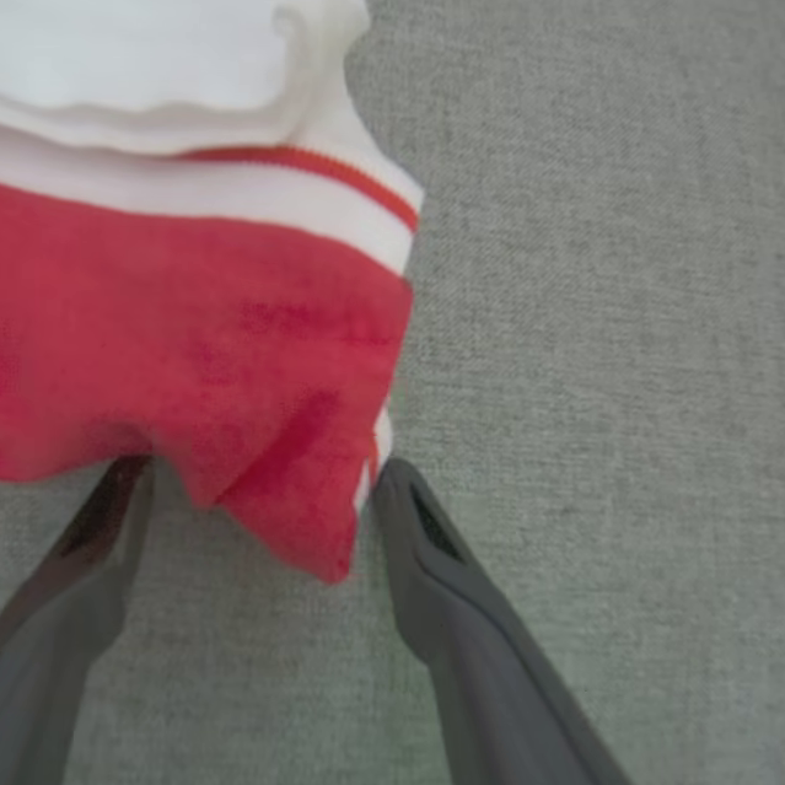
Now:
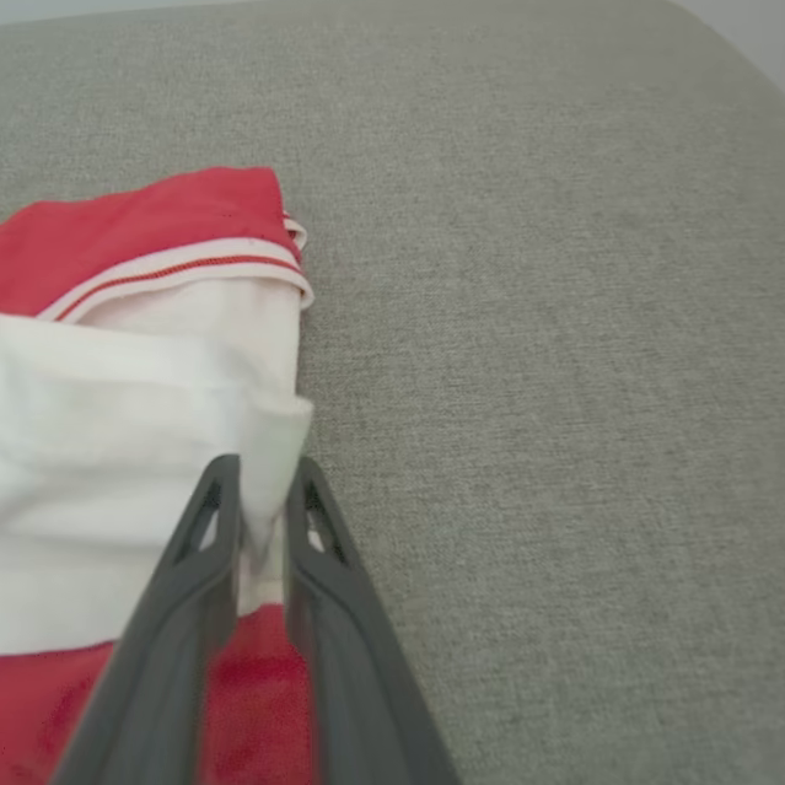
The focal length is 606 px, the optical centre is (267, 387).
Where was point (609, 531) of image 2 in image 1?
[703, 327]
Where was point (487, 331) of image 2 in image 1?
[609, 63]
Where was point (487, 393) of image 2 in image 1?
[599, 137]
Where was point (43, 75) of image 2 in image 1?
out of view
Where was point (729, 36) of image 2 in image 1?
out of view
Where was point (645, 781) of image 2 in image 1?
[685, 593]
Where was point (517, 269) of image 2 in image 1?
[653, 1]
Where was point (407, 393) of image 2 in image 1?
[506, 112]
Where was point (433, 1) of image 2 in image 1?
out of view
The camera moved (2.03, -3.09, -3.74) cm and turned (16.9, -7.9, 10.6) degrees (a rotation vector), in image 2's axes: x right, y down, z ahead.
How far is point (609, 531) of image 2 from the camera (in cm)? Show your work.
In image 1: (703, 327)
Lens distortion: too large to triangulate
Estimated depth ~ 14.6 cm
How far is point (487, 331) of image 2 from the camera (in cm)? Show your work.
In image 1: (609, 63)
Lens distortion: too large to triangulate
Estimated depth ~ 17.8 cm
